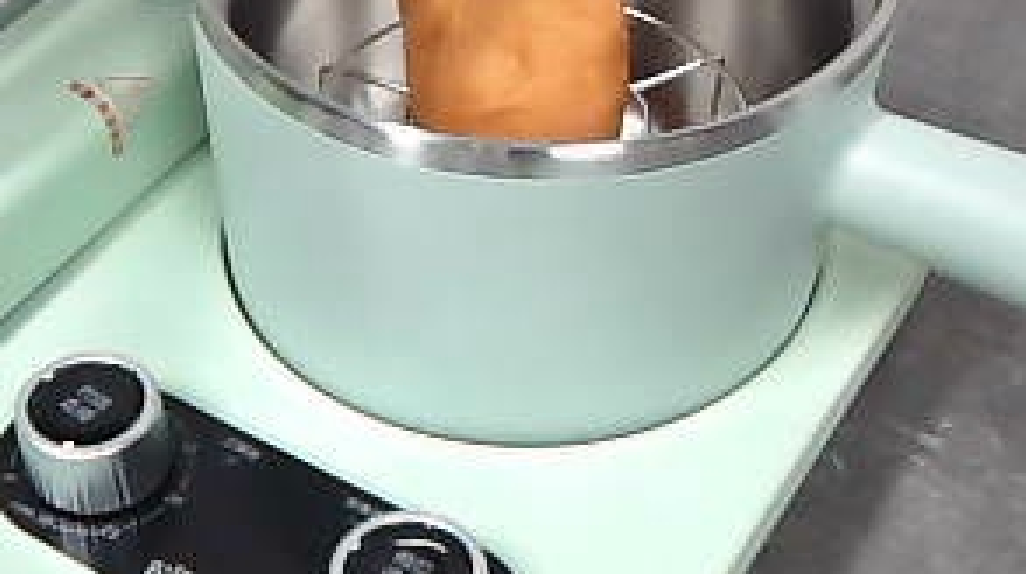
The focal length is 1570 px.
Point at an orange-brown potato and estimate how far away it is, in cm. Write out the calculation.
Pixel: (509, 5)
Edges: (400, 8), (625, 8)
Apparent size = 625 - 400 = 225 px
Actual size ≈ 5.1 cm
Distance from the camera = focal length * actual size / apparent size = 1570 * 5.1 / 225 = 35.6 cm
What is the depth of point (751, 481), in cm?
35.7
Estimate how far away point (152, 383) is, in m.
0.35
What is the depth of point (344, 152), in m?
0.32
